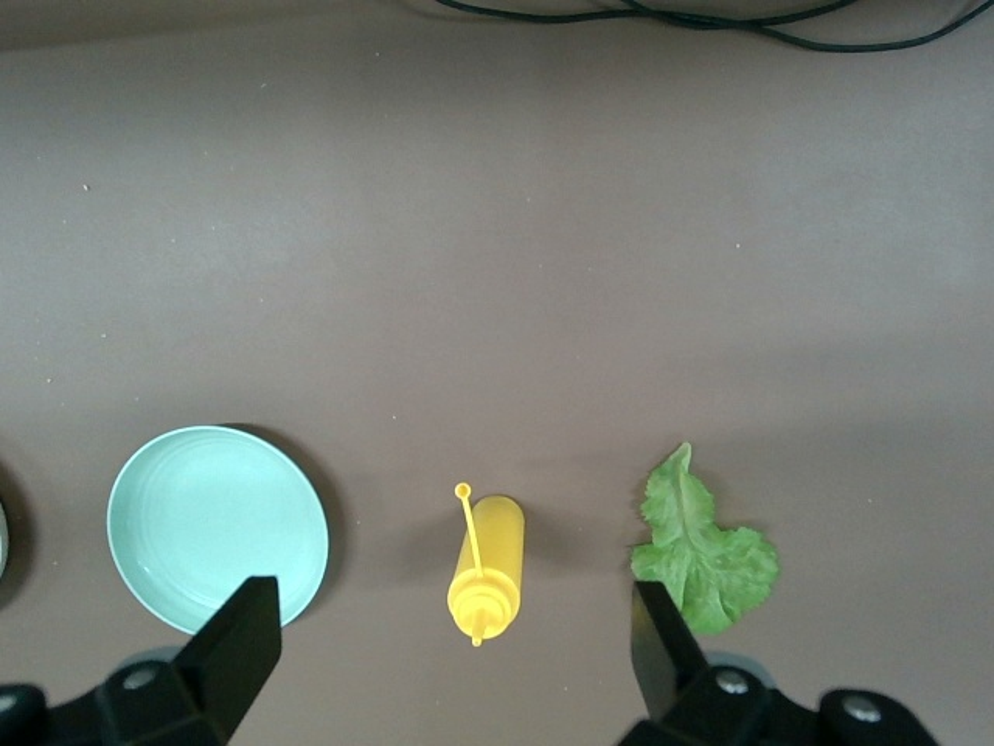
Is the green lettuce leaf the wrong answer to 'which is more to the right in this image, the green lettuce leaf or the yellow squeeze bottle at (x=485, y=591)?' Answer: no
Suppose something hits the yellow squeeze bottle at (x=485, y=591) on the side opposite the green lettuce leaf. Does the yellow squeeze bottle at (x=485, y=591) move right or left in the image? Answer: right
